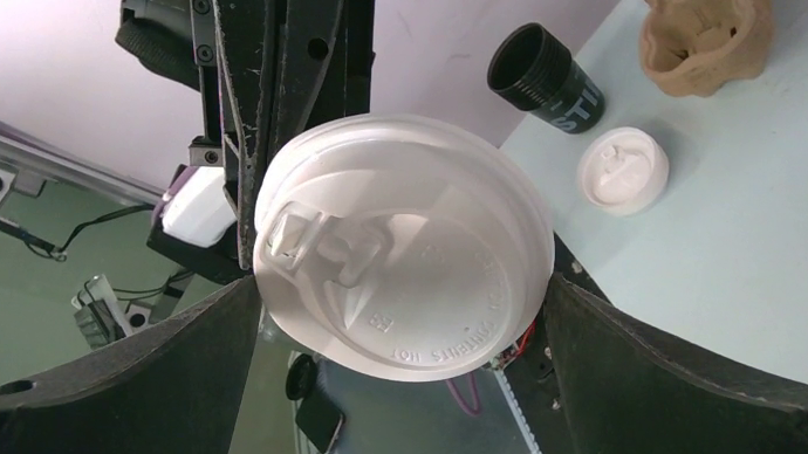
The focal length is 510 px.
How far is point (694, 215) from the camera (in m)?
0.487
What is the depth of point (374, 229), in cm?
12.8
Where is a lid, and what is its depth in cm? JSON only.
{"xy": [403, 252], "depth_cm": 13.0}
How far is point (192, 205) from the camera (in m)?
0.449
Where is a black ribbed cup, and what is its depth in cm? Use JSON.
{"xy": [538, 76], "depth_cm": 56.2}
